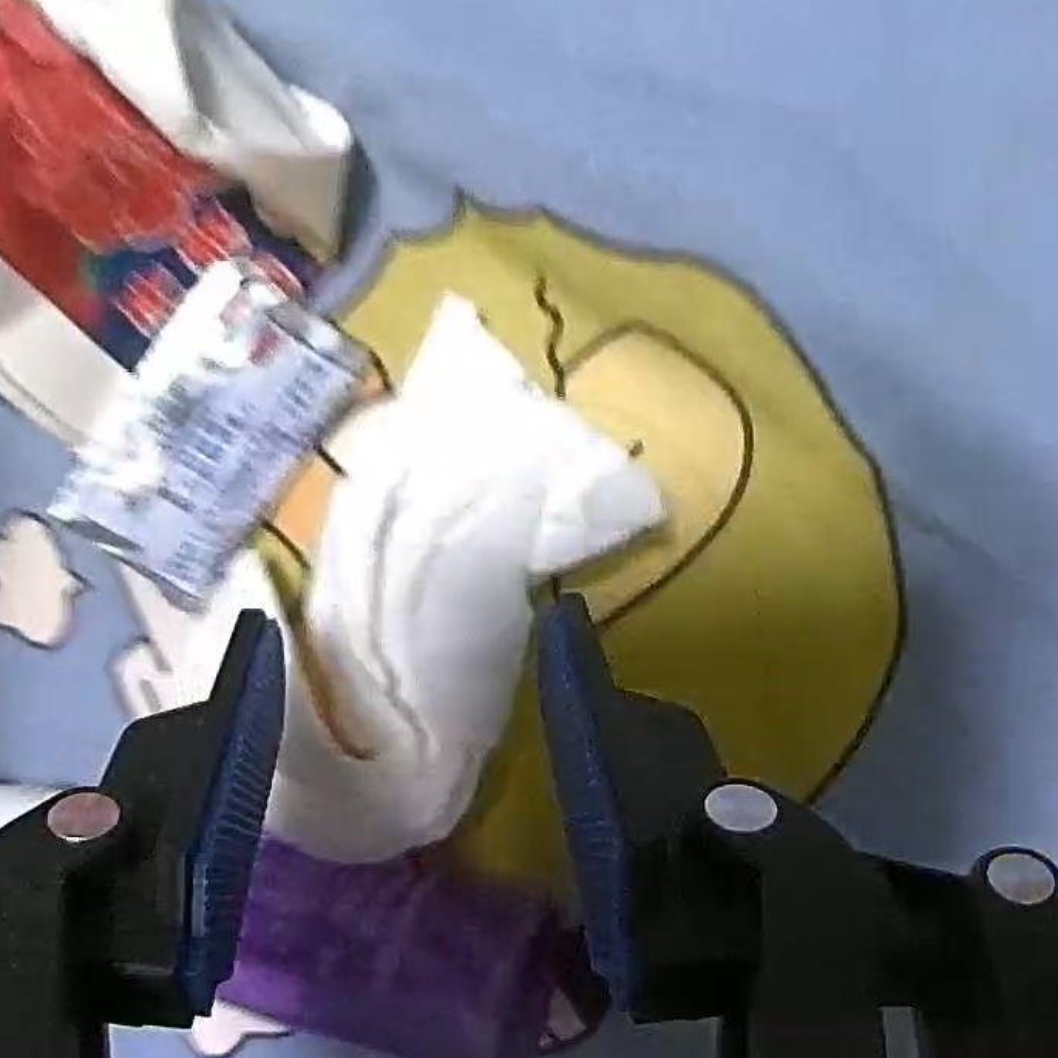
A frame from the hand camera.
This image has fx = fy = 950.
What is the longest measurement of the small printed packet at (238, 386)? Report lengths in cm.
5.5 centimetres.
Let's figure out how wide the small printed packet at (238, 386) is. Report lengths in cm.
3.4 centimetres.
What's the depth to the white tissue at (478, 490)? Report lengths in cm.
14.9 centimetres.
